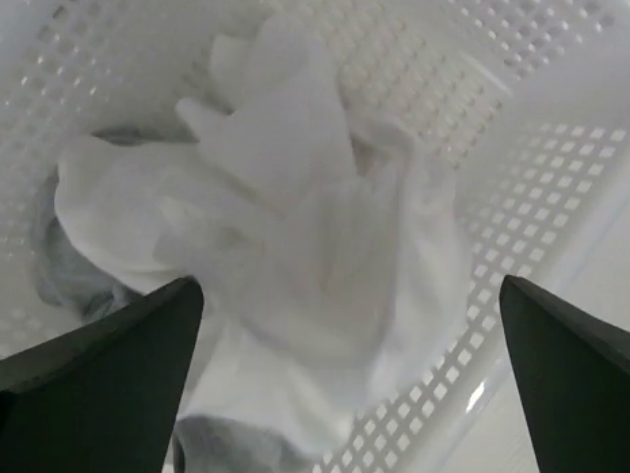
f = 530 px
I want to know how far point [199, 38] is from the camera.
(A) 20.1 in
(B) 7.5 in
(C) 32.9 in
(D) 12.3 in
D
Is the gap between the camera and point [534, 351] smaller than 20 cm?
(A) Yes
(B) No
A
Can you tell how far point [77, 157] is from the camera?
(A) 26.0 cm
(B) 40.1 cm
A
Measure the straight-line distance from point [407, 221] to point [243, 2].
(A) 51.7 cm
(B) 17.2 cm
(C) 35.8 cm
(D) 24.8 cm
B
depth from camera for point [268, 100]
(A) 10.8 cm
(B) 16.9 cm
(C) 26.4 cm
C
